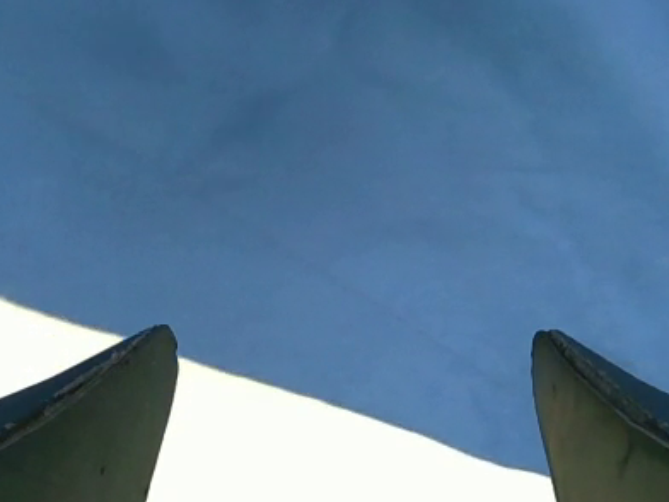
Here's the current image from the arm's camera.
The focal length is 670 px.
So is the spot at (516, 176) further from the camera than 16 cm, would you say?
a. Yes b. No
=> a. Yes
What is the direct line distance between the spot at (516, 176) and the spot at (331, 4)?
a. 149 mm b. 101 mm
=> b. 101 mm
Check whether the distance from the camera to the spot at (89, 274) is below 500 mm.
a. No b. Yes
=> b. Yes
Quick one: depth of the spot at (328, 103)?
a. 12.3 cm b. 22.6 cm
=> b. 22.6 cm
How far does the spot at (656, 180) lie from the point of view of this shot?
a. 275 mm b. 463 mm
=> a. 275 mm
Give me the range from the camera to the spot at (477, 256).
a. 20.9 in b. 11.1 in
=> b. 11.1 in
